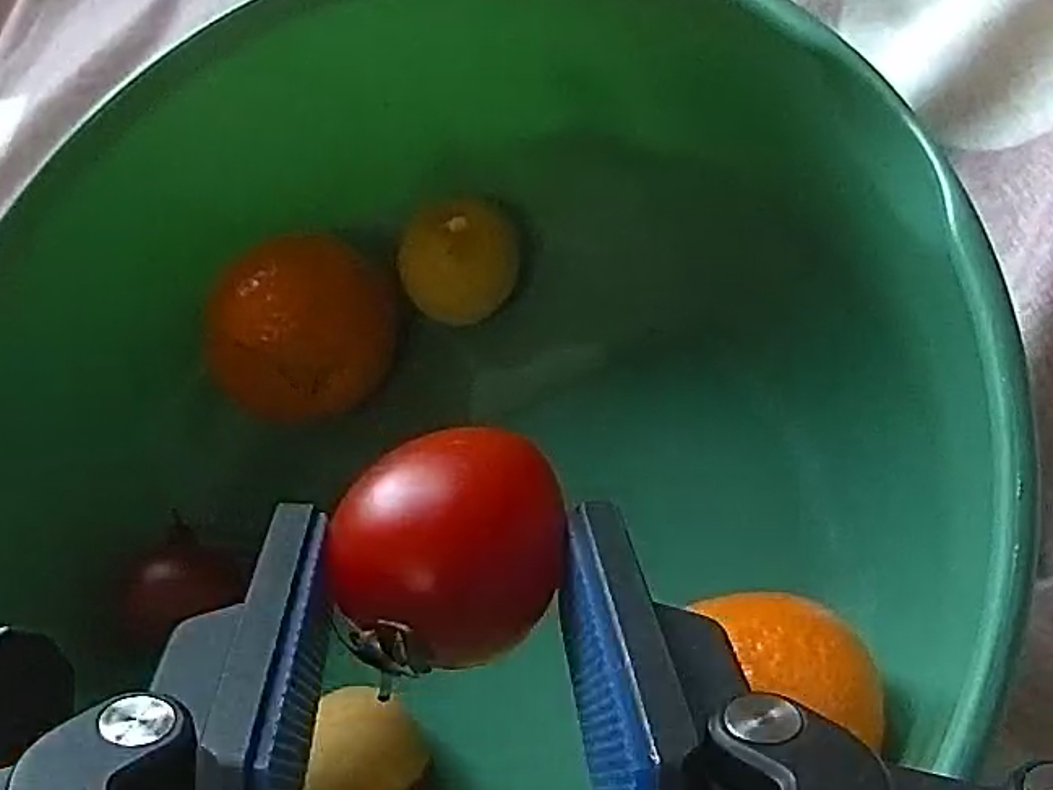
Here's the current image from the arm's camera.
Input: The red tomato at (448,542) — how wide is it in reality, in cm? Leave out the unit.
Output: 2.8
Input: Okay, the dark tomato at (177,579) versus the red tomato at (448,542): which one's closer to the camera?
Output: red tomato
Input: What gripper opening do I need for the orange fruit at (304,315), in cm? Leave out the unit.
Output: 4.2
Input: Estimate the distance between the camera and the orange fruit at (304,315). Use cm. Leave out the unit.
Output: 20.8
Input: At what distance from the camera does the green bowl appear, in cm? Leave out the unit.
Output: 18.7
